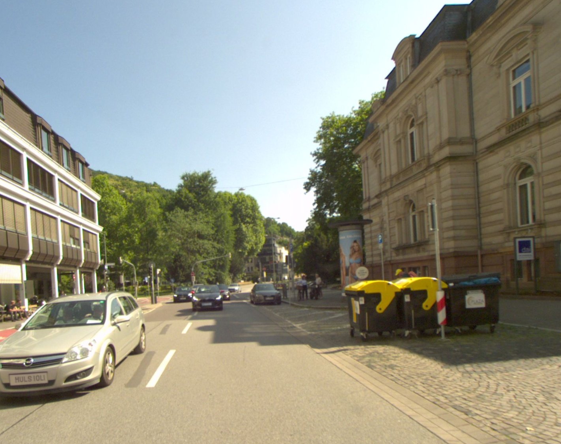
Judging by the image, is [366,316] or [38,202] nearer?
[366,316]

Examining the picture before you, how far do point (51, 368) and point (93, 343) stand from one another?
0.75m

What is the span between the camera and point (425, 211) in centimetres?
2080

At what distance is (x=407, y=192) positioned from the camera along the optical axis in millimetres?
22846

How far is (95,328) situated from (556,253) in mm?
16018

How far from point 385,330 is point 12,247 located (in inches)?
834

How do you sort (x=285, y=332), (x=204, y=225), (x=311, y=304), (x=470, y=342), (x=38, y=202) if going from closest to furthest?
(x=470, y=342), (x=285, y=332), (x=311, y=304), (x=38, y=202), (x=204, y=225)

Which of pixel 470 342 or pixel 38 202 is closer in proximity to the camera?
pixel 470 342

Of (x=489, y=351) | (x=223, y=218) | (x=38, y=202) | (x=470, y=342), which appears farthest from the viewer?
(x=223, y=218)

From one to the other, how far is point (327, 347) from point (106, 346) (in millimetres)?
5360

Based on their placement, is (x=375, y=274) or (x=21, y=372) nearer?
(x=21, y=372)

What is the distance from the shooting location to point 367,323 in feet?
27.9

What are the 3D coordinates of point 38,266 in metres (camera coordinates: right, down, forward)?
(-17.01, 2.98, 23.05)

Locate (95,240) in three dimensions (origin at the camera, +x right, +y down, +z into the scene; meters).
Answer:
(-18.90, 1.84, 34.57)

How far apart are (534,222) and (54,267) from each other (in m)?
29.2

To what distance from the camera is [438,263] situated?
19448 mm

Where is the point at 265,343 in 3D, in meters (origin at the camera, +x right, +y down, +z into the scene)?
(-0.46, 3.34, 9.51)

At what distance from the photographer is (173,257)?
208 ft

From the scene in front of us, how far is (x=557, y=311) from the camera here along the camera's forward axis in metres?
11.4

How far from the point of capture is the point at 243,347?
29.3ft

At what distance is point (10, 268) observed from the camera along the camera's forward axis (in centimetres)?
1970

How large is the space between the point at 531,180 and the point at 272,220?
162 ft

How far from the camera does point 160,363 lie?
7.06 meters
